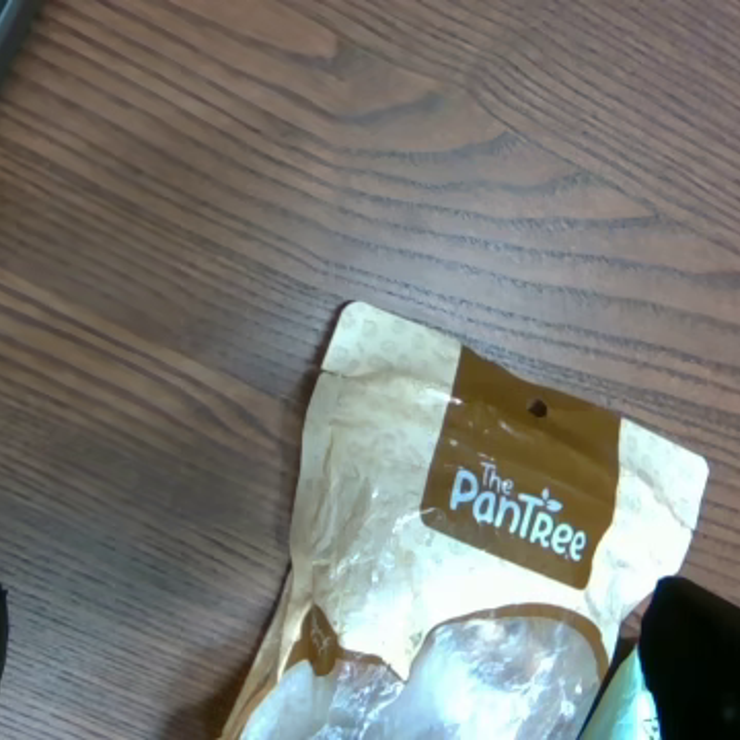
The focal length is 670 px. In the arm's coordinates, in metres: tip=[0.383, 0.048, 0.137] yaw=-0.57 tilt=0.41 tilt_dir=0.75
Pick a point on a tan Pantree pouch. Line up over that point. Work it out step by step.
Tan Pantree pouch: at (498, 506)
Spot straight below the gripper: (267, 442)
Offset right in the image ≈ 0.073 m
Offset up in the image ≈ -0.016 m
Image right, in the arm's axes = (cos(yaw), sin(yaw)) = (cos(-0.57), sin(-0.57)) = (0.842, -0.540)
Image up, in the arm's axes = (-sin(yaw), cos(yaw)) = (0.540, 0.842)
Move = offset right * image right + offset up * image up = 0.073 * (0.842, -0.540) + (-0.016) * (0.540, 0.842) = (0.053, -0.053) m
Goal = tip + move = (0.383, 0.048) + (0.053, -0.053) = (0.436, -0.005) m
Length of the move = sqrt(0.053^2 + (-0.053)^2) = 0.075 m
Lined up before moving (within 0.02 m)? 0.075 >= 0.02, so no
